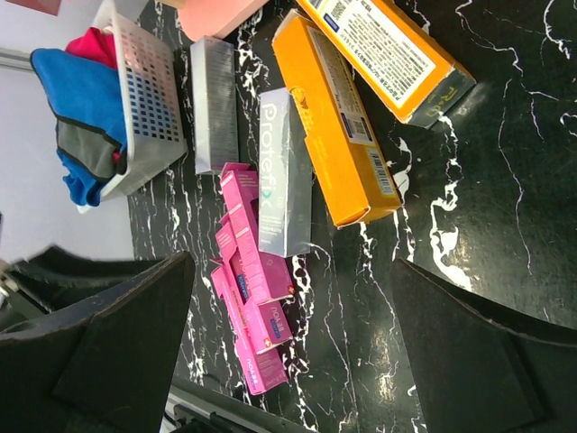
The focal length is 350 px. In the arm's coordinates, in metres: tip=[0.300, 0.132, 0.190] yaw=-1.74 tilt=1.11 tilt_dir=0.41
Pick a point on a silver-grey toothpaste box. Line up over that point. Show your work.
Silver-grey toothpaste box: at (285, 167)
Where the gripper would land: (462, 241)
Error right in the picture ≈ -0.155 m
Error up in the picture ≈ 0.068 m
Picture right, in the arm's axes = (cos(yaw), sin(yaw)) = (cos(-1.74), sin(-1.74)) = (-0.168, -0.986)
Picture up, in the arm's axes = (-sin(yaw), cos(yaw)) = (0.986, -0.168)
Move = error right × picture right + error up × picture up = -0.155 × (-0.168, -0.986) + 0.068 × (0.986, -0.168) = (0.093, 0.141) m
New position = tip + move = (0.300, 0.132) + (0.093, 0.141) = (0.393, 0.273) m
Distance to move = √(0.093² + 0.141²) = 0.169 m
Lined up before moving (within 0.02 m)? 0.169 ≥ 0.02, so no
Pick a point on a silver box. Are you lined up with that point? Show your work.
Silver box: at (211, 54)
Where the gripper would land: (462, 241)
Error right in the picture ≈ -0.285 m
Error up in the picture ≈ 0.221 m
Picture right, in the arm's axes = (cos(yaw), sin(yaw)) = (cos(-1.74), sin(-1.74)) = (-0.168, -0.986)
Picture up, in the arm's axes = (-sin(yaw), cos(yaw)) = (0.986, -0.168)
Move = error right × picture right + error up × picture up = -0.285 × (-0.168, -0.986) + 0.221 × (0.986, -0.168) = (0.266, 0.244) m
New position = tip + move = (0.300, 0.132) + (0.266, 0.244) = (0.566, 0.376) m
Distance to move = √(0.266² + 0.244²) = 0.361 m
Lined up (within 0.02 m)? 0.361 ≥ 0.02, so no
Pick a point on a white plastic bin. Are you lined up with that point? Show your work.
White plastic bin: at (157, 143)
Where the gripper would land: (462, 241)
Error right in the picture ≈ -0.409 m
Error up in the picture ≈ 0.126 m
Picture right, in the arm's axes = (cos(yaw), sin(yaw)) = (cos(-1.74), sin(-1.74)) = (-0.168, -0.986)
Picture up, in the arm's axes = (-sin(yaw), cos(yaw)) = (0.986, -0.168)
Move = error right × picture right + error up × picture up = -0.409 × (-0.168, -0.986) + 0.126 × (0.986, -0.168) = (0.193, 0.382) m
New position = tip + move = (0.300, 0.132) + (0.193, 0.382) = (0.493, 0.514) m
Distance to move = √(0.193² + 0.382²) = 0.428 m
Lined up (within 0.02 m)? 0.428 ≥ 0.02, so no
